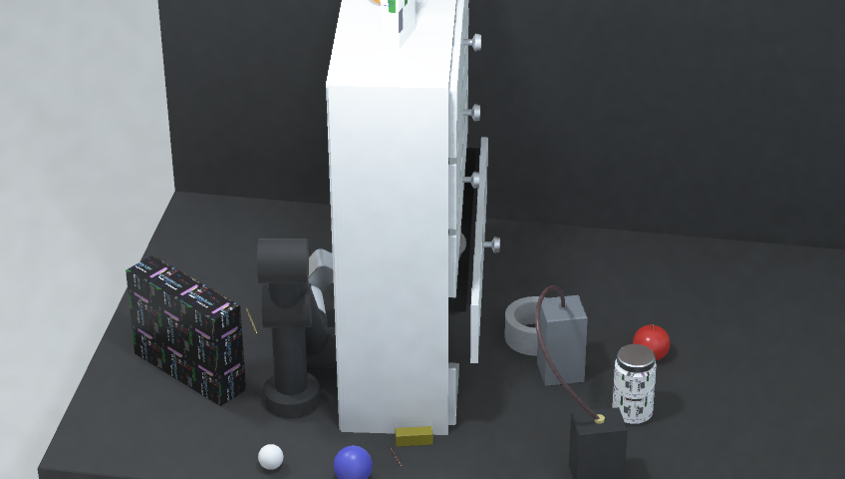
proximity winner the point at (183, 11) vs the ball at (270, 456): The ball at (270, 456)
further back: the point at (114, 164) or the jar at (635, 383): The point at (114, 164)
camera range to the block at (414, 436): 3.25 metres
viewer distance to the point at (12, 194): 5.02 metres
